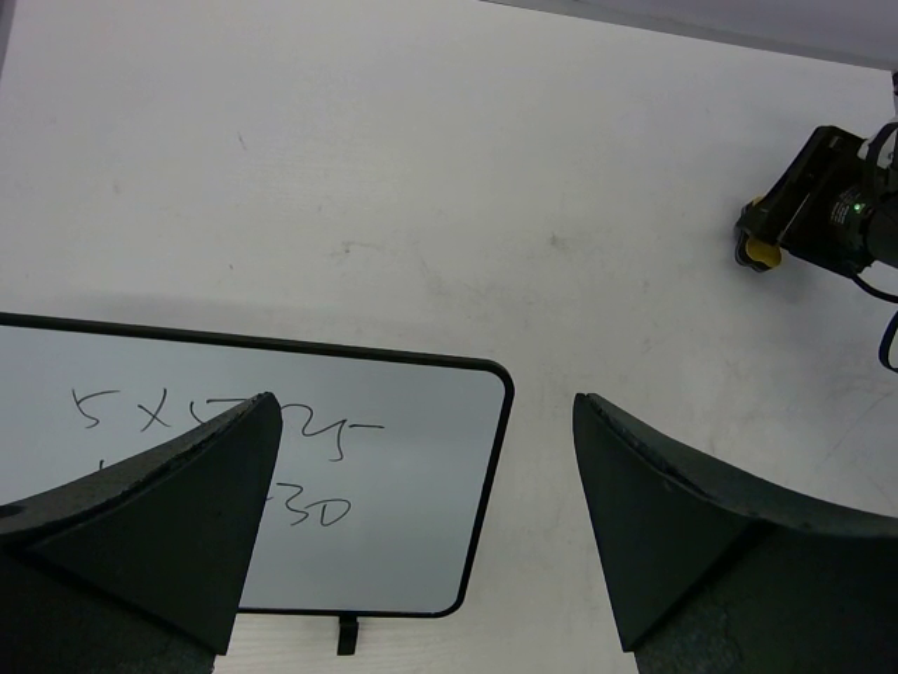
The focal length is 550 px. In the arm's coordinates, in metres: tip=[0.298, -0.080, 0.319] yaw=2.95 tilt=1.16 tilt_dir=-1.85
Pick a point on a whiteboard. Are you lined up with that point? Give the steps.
Whiteboard: pixel (390, 441)
Where the gripper would land if it went straight down: (374, 453)
Offset right in the picture ≈ 0.009 m
Offset up in the picture ≈ 0.008 m
Picture right, in the arm's axes = (cos(yaw), sin(yaw)) = (cos(2.95), sin(2.95)) = (-0.982, 0.190)
Picture up, in the arm's axes = (-sin(yaw), cos(yaw)) = (-0.190, -0.982)
Move = offset right × picture right + offset up × picture up = 0.009 × (-0.982, 0.190) + 0.008 × (-0.190, -0.982) = (-0.010, -0.006) m
Goal = tip + move = (0.298, -0.080) + (-0.010, -0.006) = (0.288, -0.086) m
Length of the move = √((-0.010)² + (-0.006)²) = 0.012 m
Lined up (within 0.02 m)? 0.012 < 0.02, so yes
